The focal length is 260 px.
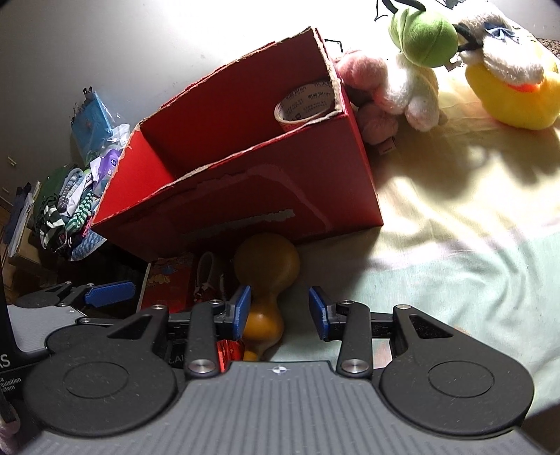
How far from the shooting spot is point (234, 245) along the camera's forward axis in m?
0.262

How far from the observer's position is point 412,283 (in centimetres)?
19.2

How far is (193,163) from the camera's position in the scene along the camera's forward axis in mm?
415

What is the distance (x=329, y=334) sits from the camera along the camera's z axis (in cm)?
9.3

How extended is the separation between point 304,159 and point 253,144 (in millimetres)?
238

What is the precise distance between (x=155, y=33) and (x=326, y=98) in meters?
0.613

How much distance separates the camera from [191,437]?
34 mm

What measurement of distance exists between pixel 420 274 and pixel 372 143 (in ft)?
0.459

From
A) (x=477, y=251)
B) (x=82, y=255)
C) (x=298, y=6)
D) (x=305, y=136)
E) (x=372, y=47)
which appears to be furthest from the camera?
(x=82, y=255)

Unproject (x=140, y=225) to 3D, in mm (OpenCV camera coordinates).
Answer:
(-139, 0, 231)

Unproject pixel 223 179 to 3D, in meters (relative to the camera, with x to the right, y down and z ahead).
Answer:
(-0.041, -0.032, 0.178)

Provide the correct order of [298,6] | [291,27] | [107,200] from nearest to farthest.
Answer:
[107,200]
[298,6]
[291,27]

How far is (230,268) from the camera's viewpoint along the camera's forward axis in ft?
0.820

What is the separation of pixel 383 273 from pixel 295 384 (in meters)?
0.178

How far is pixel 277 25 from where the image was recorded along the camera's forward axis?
1.764 ft

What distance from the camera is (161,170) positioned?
1.229 feet

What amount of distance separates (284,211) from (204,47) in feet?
2.172

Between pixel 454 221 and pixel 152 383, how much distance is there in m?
0.239

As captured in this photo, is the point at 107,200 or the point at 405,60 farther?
the point at 107,200

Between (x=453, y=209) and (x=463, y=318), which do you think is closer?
(x=463, y=318)

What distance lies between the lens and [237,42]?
0.585 meters

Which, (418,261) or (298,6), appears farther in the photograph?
(298,6)

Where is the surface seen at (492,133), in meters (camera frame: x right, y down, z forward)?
(0.235, -0.103, 0.207)
